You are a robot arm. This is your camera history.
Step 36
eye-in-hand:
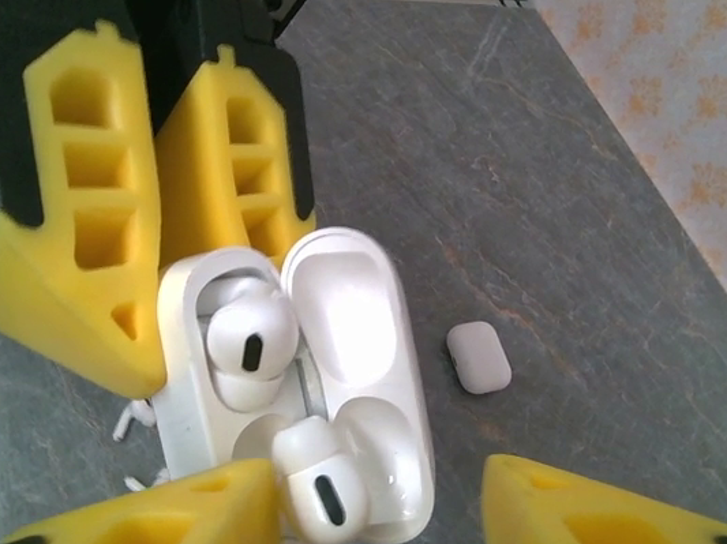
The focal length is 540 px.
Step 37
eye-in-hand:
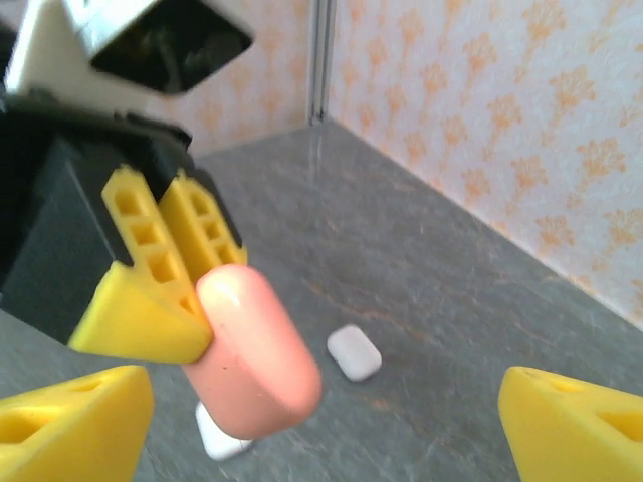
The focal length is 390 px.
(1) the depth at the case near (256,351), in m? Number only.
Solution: 0.125
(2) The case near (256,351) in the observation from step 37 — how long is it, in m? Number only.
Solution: 0.057
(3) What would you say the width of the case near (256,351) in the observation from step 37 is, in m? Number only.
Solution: 0.040
